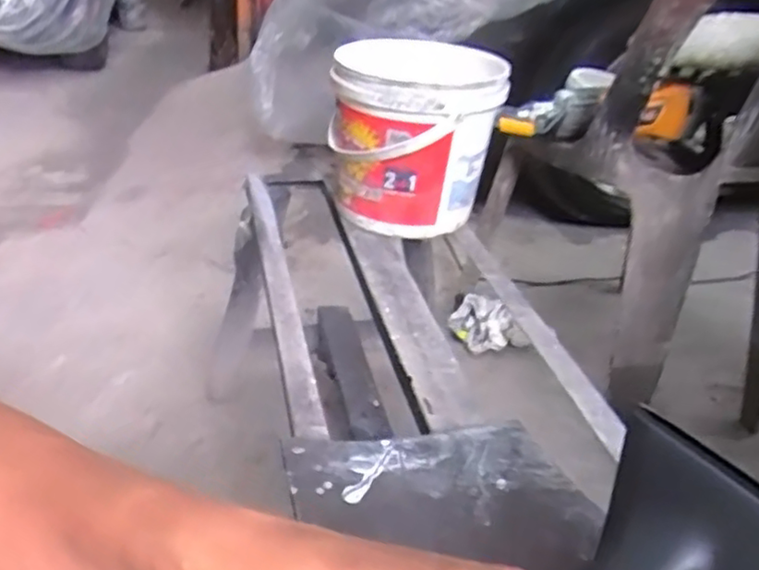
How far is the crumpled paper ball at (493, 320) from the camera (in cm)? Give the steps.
Edge pixels: (447, 325), (519, 326)
True size ≈ 13.5 cm
Size in the image = sqrt((519 - 447)^2 + (326 - 325)^2) = 72 px
Focal length ≈ 660 px
Depth = focal length * true size / size in the image = 660 * 13.5 / 72 = 123.8 cm
